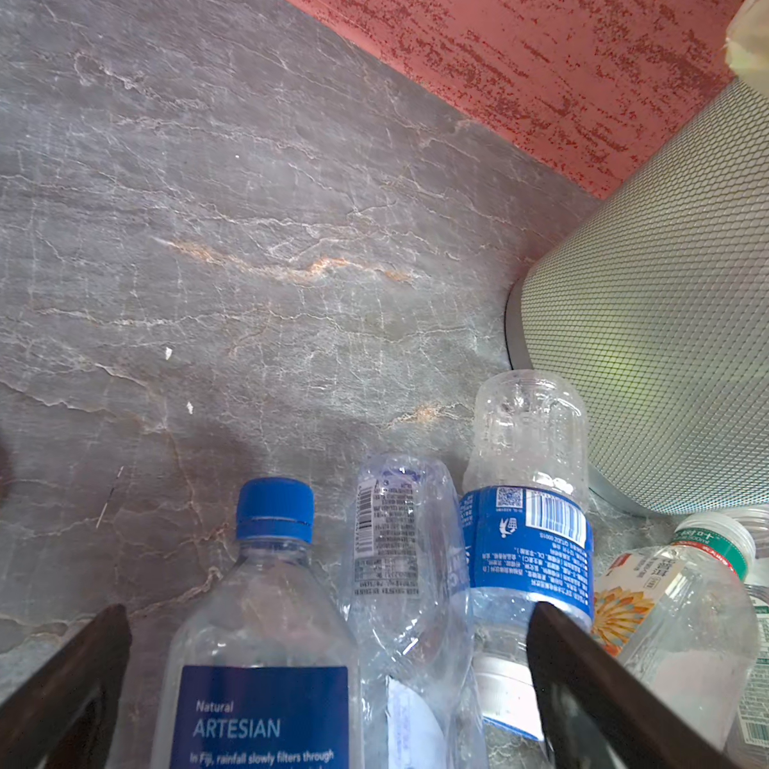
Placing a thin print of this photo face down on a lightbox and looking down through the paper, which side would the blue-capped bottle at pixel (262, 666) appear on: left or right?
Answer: Right.
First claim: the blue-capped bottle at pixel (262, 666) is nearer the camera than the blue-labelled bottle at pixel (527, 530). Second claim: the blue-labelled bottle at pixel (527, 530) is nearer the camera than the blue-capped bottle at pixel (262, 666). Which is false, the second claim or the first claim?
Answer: The second claim.
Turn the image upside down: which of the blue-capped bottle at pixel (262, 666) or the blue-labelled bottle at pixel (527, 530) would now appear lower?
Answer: The blue-labelled bottle.
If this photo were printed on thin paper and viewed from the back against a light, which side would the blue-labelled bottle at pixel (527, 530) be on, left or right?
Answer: Left.
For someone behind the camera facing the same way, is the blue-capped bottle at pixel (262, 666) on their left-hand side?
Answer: Yes.
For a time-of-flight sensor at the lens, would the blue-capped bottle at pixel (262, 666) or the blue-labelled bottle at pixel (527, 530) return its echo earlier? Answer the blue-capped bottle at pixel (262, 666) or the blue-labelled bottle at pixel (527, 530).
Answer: The blue-capped bottle.
